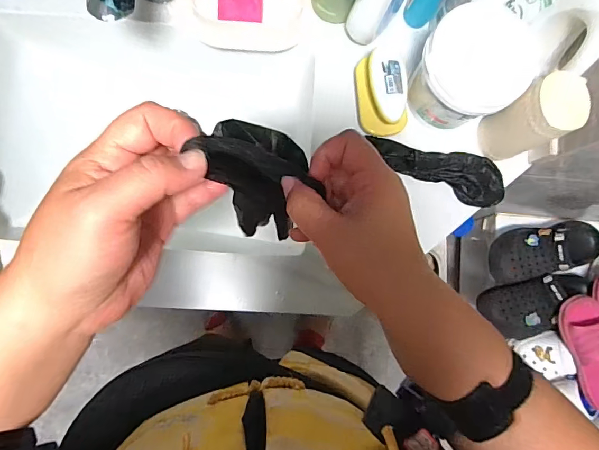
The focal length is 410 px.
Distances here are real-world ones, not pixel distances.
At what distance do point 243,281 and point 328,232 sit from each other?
33.4cm

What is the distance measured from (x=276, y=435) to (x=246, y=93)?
1.612ft

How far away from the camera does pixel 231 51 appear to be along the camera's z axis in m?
0.61

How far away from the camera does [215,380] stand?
0.42m

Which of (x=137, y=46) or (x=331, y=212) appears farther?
(x=137, y=46)

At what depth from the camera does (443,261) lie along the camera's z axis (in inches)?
43.15

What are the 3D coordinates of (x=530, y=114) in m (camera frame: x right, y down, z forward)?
(0.273, -0.130, 0.480)

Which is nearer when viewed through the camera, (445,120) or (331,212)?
(331,212)

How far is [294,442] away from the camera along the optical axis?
11.27 inches

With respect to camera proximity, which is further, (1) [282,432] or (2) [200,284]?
(2) [200,284]

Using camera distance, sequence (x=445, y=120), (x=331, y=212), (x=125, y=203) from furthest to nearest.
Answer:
1. (x=445, y=120)
2. (x=331, y=212)
3. (x=125, y=203)

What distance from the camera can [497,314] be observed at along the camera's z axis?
2.903ft

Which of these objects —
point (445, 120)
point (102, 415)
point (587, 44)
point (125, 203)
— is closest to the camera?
point (125, 203)

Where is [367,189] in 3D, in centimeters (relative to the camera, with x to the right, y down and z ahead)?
(4.2, -2.2, 25.5)

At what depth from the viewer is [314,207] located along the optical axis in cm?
25.2

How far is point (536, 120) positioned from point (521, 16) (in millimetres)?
133

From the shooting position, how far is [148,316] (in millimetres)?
1339

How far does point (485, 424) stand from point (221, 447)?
0.18 metres

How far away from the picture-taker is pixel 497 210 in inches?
41.75

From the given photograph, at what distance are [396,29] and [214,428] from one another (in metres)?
0.59

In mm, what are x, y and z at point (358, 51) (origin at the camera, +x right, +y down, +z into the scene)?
(84, -247, 582)

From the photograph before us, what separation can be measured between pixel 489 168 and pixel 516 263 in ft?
1.33

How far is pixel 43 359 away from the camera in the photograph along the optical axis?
199 millimetres
